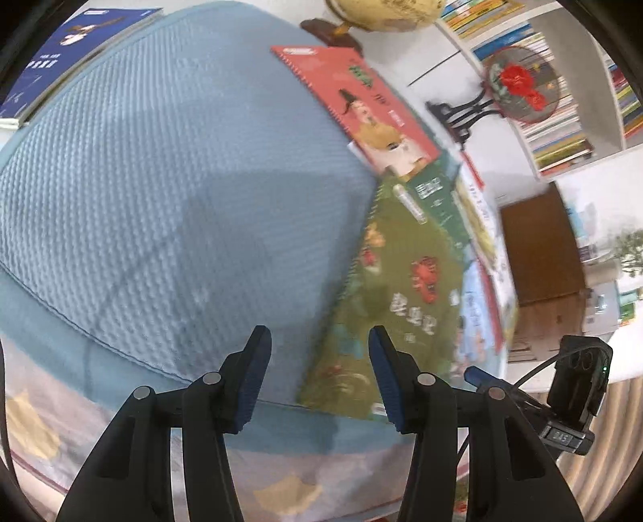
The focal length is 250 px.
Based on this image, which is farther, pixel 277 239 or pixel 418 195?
pixel 418 195

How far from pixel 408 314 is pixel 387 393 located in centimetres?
12.7

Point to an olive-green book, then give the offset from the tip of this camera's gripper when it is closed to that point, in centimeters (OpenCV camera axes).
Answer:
[401, 289], offset (6.9, -1.7, 6.8)

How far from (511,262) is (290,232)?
70.7 centimetres

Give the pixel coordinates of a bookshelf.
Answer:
[563,133]

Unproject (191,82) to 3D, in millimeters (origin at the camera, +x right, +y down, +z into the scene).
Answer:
(-107, -156, 143)

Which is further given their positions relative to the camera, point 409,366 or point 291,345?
point 291,345

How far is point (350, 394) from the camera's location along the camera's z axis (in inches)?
6.18

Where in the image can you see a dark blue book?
(59, 59)

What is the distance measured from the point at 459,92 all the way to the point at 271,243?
1.943ft

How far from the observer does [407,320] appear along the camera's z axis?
0.196 metres

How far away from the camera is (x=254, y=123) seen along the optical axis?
169 mm

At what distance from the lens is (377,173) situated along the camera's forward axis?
0.759 feet

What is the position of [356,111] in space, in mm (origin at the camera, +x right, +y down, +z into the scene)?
(41, -173, 231)

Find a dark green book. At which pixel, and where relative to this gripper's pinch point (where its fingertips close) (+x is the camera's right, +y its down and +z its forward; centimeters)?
(434, 192), offset (15.0, -13.3, 15.6)

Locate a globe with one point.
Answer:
(381, 15)

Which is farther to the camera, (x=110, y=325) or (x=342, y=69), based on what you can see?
(x=342, y=69)

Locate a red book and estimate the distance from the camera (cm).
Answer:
[361,103], 24.0 cm

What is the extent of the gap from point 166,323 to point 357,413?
0.142m

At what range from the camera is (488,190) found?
58.0 centimetres

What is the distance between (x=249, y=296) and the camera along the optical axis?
0.145 meters

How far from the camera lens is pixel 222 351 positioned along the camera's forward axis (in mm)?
129

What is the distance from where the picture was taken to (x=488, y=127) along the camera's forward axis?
0.450 metres
